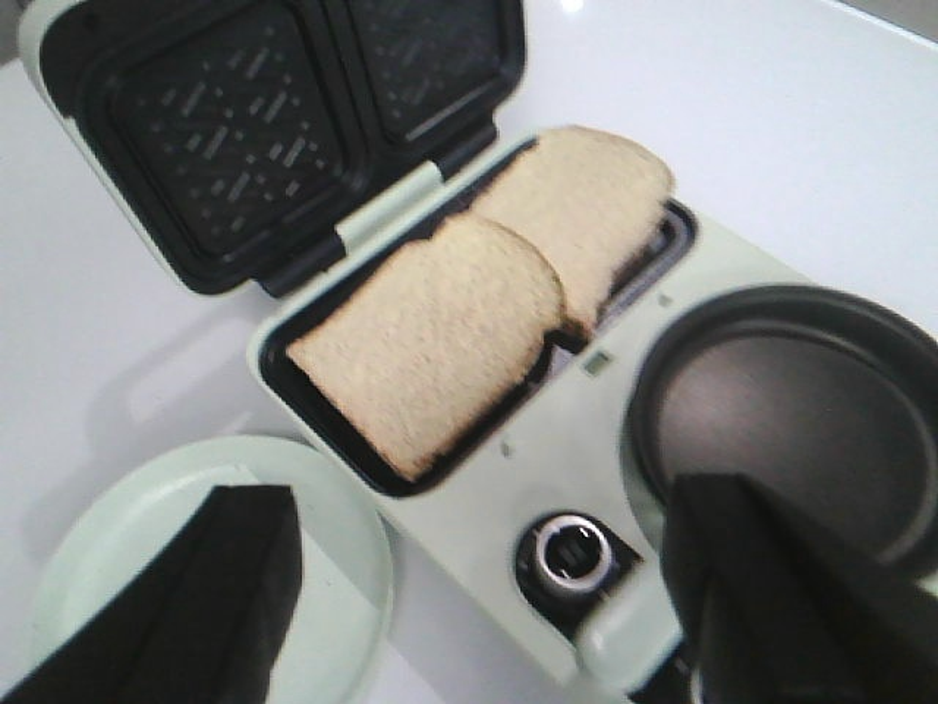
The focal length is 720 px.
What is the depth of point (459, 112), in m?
0.444
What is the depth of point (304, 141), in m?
0.382
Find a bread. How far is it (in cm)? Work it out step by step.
Position in the image: (437, 336)
Endpoints: (346, 419), (531, 248)
Apparent size = √((531 − 346)² + (419 − 248)²) = 252 px
Real size ≈ 13.2 cm
Depth = focal length × real size ÷ apparent size = 720 × 13.2 ÷ 252 = 37.7 cm
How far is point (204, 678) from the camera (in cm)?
7.2
